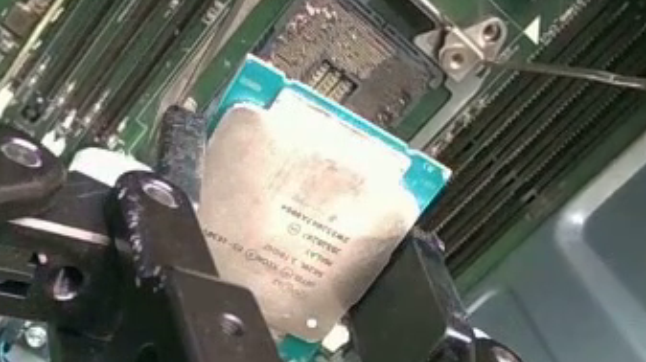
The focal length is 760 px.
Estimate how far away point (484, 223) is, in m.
0.263
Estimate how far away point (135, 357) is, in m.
0.090
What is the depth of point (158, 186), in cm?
11.3
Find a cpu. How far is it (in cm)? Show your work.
Position in the image: (319, 228)
Edge pixels: (205, 140), (378, 273)
Apparent span = √((378 − 205)² + (273 − 140)²) = 218 px
Physical span ≈ 4.3 cm
Depth = focal length × physical span / apparent span = 760 × 4.3 / 218 = 15.0 cm
